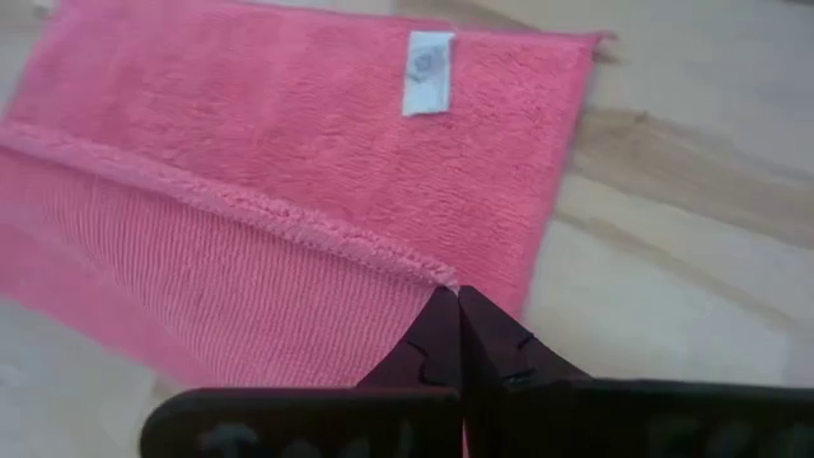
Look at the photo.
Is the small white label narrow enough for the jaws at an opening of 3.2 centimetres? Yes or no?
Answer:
yes
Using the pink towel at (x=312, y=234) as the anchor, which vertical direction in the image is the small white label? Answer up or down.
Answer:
up
